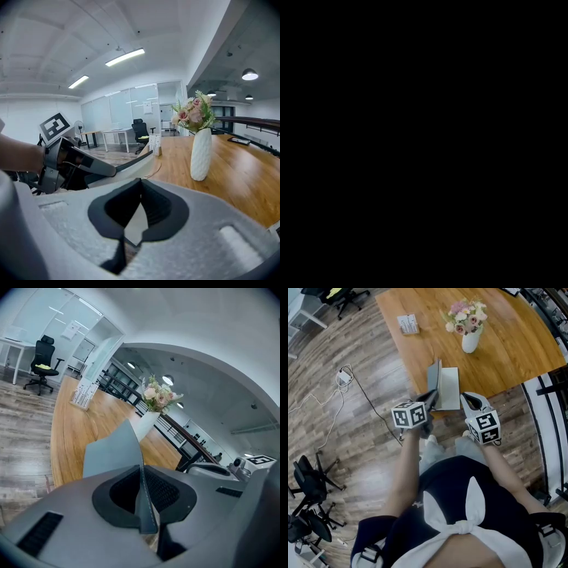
What's the z-distance of the spot at pixel <210, 98> from the camera, in cm? Leave out the unit.
20

Answer this for the image: the spot at pixel <82, 137> closer to the camera than the spot at pixel <117, 105>?
no

Say how far the spot at pixel <89, 115> is from the spot at pixel <117, 105>. Give it in cm. Leave out the unit.
181

What's the distance to the spot at pixel <187, 186> from the camera position, in cm? Leave out the unit.
26

which one is more distant the spot at pixel <119, 110> or the spot at pixel <89, 115>
spot at pixel <89, 115>

